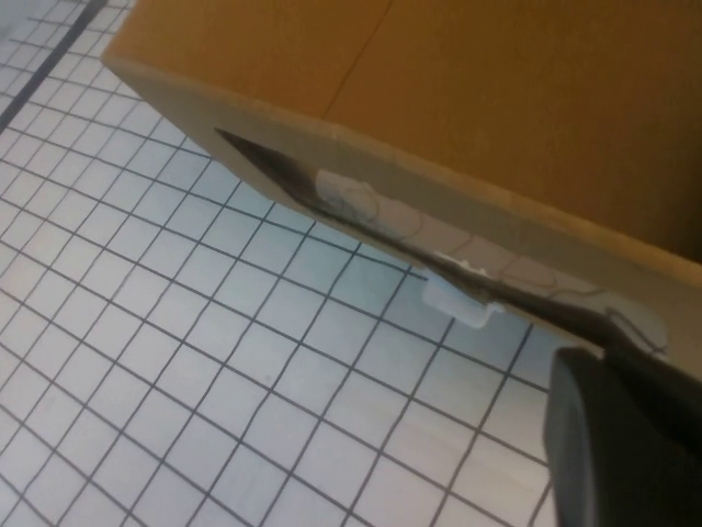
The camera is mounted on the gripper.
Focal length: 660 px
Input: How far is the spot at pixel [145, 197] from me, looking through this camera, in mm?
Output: The camera is 631 mm from the spot at pixel [145, 197].
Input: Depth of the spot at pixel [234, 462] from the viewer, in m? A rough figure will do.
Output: Around 0.45 m.
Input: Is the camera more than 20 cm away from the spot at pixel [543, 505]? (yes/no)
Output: yes
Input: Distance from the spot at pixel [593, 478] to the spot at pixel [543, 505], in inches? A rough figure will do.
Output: It's about 12 in.
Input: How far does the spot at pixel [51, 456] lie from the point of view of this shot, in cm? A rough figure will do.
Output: Somewhere near 51 cm.
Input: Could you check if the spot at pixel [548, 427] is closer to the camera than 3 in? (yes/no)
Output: no
